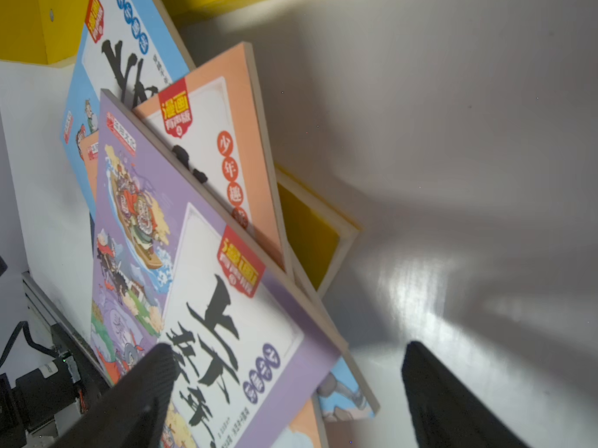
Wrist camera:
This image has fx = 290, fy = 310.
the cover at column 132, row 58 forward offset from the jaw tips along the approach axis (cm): 10.3
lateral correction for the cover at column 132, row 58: left
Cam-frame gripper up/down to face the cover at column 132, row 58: up
